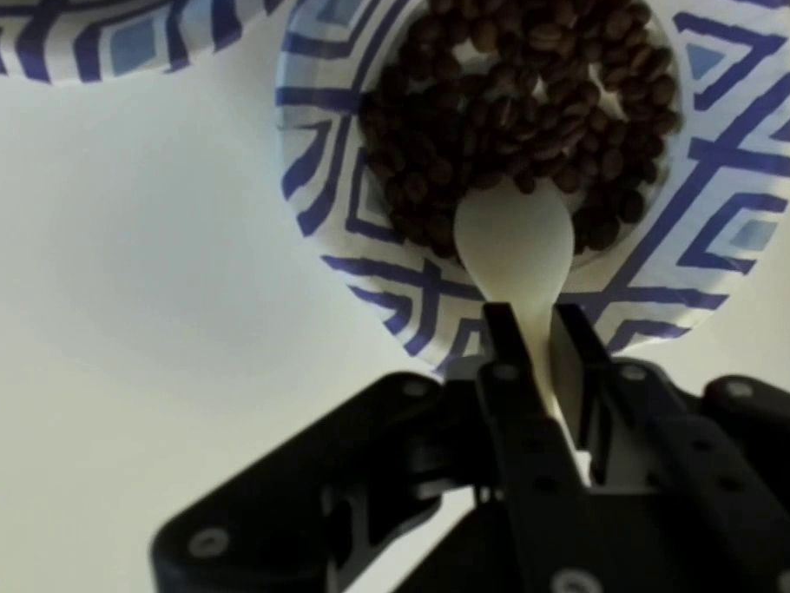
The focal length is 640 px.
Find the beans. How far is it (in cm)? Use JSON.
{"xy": [518, 98], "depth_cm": 19.0}
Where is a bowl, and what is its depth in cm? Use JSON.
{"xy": [740, 168], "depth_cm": 18.4}
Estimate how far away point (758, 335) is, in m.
0.246
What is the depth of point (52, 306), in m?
0.194
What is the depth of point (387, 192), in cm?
18.9
